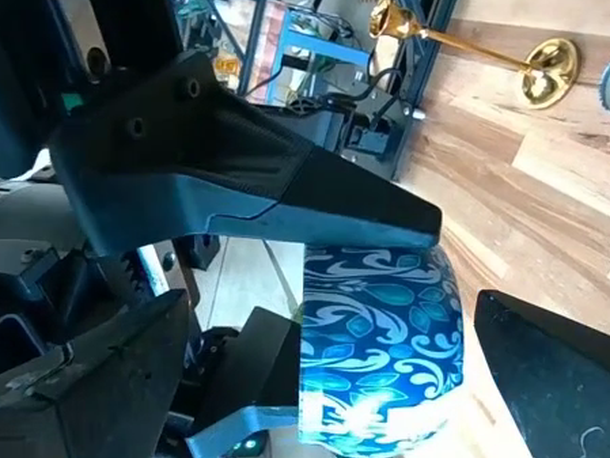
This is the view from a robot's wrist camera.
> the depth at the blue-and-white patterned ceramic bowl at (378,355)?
3.6 inches.
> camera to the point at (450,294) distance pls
4.0 inches.
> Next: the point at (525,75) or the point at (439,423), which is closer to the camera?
The point at (439,423).
